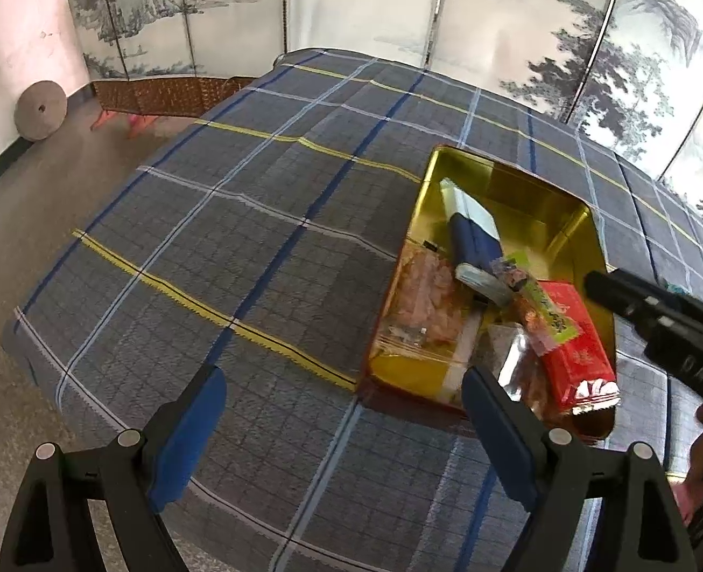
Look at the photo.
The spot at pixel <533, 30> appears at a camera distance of sixty-four centimetres.
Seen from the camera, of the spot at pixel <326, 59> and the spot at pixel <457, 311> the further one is the spot at pixel <326, 59>.
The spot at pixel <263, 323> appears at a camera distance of twenty-three centimetres.
